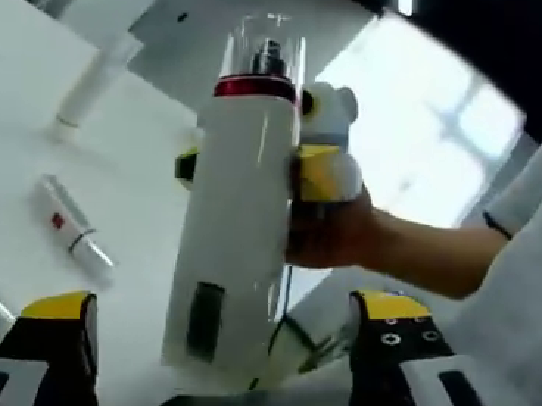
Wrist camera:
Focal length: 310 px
[INFO] closer to camera (pixel 262,41 vs pixel 199,0): pixel 262,41
[INFO] pixel 142,34 z distance from camera: 2.9 metres
[INFO] camera-nearest of pixel 447,61 and pixel 146,305: pixel 146,305
[INFO] pixel 327,255 z-depth: 0.3 metres
[INFO] pixel 186,38 depth estimate: 2.8 metres
[INFO] 3D distance between pixel 327,255 and pixel 146,305: 0.2 metres
[INFO] measured distance pixel 186,38 to pixel 199,0: 0.5 metres
